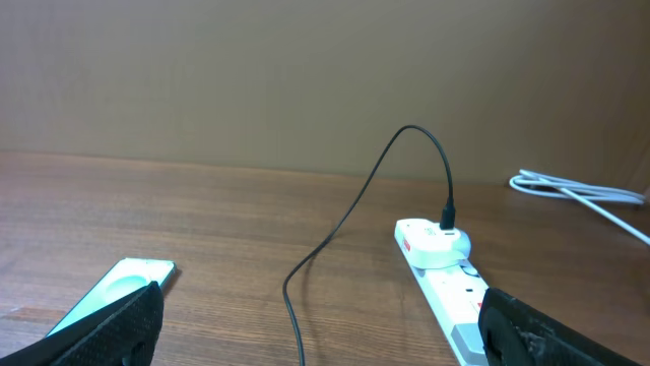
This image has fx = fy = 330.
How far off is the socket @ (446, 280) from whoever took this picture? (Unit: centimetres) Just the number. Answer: 34.3
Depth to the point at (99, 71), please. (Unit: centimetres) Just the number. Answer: 60.2
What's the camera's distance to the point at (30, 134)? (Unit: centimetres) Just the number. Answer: 66.9
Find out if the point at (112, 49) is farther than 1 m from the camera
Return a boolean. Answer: False
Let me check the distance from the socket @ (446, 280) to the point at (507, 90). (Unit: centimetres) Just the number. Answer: 39.1
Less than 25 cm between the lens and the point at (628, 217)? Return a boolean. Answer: False
